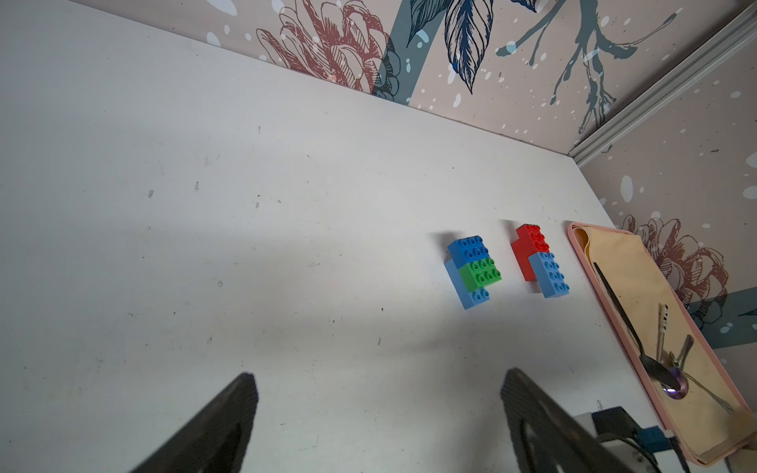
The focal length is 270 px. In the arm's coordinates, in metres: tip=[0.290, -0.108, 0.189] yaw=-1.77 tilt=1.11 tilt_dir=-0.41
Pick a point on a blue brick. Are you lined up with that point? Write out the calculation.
Blue brick: pixel (550, 278)
Spot straight below the gripper: (295, 407)
Gap right in the picture: about 0.338 m
Gap up in the picture: about 0.157 m
Picture right, in the arm's axes = (cos(yaw), sin(yaw)) = (cos(-1.77), sin(-1.77)) = (-0.198, -0.980)
Picture up, in the arm's axes = (-sin(yaw), cos(yaw)) = (0.980, -0.198)
Move = gap right * picture right + gap up * picture up = 0.338 * (-0.198, -0.980) + 0.157 * (0.980, -0.198) = (0.087, -0.362) m
Target = tip + move = (0.290, -0.108) + (0.087, -0.362) = (0.377, -0.470) m
Distance to move = sqrt(0.087^2 + (-0.362)^2) = 0.372 m
Lined up (within 0.02 m)? 0.372 >= 0.02, so no
